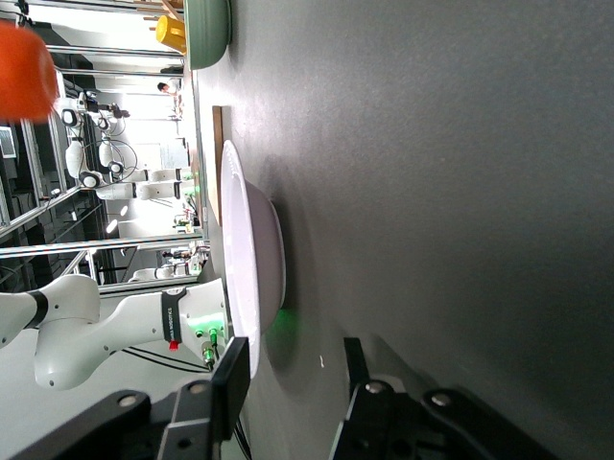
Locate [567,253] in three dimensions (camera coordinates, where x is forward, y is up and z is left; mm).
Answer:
(78, -5, -54)

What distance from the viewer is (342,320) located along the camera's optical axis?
0.655ft

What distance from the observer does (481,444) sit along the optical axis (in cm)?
8.9

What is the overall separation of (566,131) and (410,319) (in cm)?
8.3

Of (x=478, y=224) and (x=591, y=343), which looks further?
(x=478, y=224)

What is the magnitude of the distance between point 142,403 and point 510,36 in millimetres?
142

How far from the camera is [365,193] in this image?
0.164m

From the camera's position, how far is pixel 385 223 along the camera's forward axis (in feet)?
0.489

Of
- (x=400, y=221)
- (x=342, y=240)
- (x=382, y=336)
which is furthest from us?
(x=342, y=240)

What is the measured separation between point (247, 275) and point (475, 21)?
1.087 ft

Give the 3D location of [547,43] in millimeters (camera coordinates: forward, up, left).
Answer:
(78, 40, -50)

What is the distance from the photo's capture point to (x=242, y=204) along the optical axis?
0.383m

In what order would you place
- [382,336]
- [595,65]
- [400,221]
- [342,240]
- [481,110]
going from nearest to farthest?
1. [595,65]
2. [481,110]
3. [400,221]
4. [382,336]
5. [342,240]

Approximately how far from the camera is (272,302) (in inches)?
11.17

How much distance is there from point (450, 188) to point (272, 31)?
240 millimetres

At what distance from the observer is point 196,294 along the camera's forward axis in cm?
86.3

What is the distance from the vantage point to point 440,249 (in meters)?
0.117

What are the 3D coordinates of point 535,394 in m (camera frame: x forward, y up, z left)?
(0.088, -0.039, -0.054)

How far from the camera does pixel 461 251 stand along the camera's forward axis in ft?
0.355

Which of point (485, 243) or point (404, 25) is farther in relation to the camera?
point (404, 25)

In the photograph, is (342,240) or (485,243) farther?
(342,240)

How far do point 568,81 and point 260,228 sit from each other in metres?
0.220

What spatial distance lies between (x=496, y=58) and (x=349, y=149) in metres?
0.089
